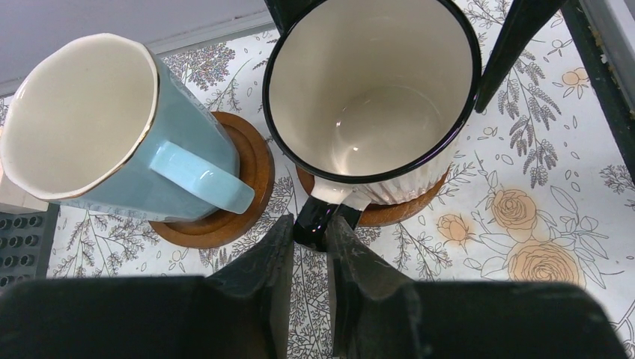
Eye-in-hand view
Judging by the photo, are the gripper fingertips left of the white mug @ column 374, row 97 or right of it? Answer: Left.
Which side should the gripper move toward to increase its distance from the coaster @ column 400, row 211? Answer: Left.
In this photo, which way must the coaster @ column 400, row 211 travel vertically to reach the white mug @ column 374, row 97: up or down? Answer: Up.
